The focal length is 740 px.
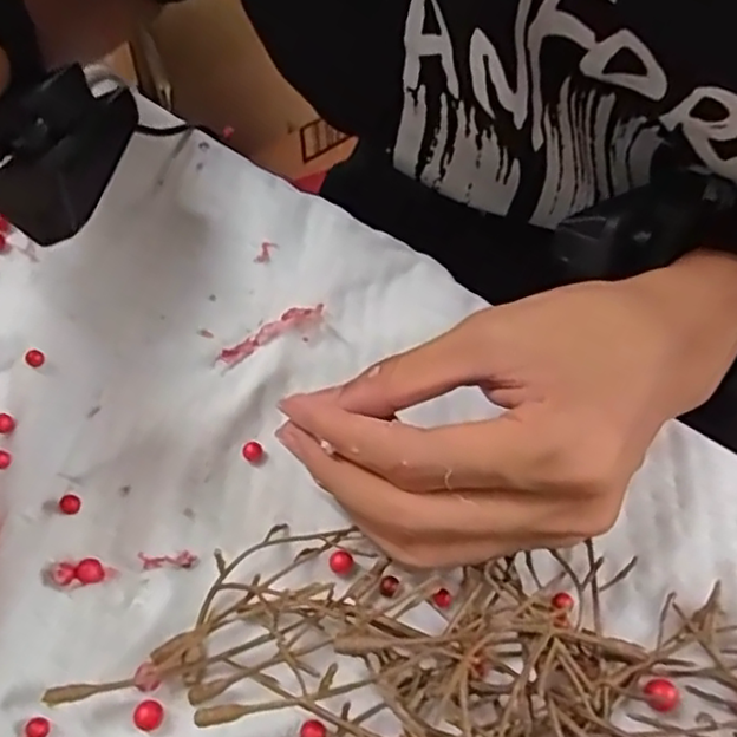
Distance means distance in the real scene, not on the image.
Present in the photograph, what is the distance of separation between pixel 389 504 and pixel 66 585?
11.2cm

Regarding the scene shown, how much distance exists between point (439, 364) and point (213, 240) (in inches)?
5.99

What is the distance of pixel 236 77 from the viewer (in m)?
0.612

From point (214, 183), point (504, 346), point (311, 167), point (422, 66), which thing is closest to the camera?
point (504, 346)

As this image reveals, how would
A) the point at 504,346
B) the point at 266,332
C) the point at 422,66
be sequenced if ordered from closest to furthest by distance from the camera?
the point at 504,346, the point at 266,332, the point at 422,66

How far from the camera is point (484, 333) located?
0.749 ft

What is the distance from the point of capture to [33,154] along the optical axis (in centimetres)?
25.2

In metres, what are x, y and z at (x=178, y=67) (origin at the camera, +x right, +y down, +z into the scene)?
(-0.142, -0.223, 0.571)

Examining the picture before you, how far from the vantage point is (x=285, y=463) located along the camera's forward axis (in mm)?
267

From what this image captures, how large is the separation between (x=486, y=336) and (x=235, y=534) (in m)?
0.108

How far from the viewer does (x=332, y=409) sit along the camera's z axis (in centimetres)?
22.1

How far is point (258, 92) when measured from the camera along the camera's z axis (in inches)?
24.73

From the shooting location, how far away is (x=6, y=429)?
0.273 metres

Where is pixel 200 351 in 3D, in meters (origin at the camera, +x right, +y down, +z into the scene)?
(-0.068, -0.006, 0.299)

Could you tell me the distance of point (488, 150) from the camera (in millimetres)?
343

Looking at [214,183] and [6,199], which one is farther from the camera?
[214,183]

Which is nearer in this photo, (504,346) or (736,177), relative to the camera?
(504,346)

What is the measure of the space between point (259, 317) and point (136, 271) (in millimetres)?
62

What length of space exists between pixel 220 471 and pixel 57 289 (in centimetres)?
12.0

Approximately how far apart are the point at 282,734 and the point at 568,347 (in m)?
0.142

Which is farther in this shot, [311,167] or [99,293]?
[311,167]

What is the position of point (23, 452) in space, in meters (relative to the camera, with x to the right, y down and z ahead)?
(-0.126, 0.031, 0.264)

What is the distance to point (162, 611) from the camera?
0.235 metres
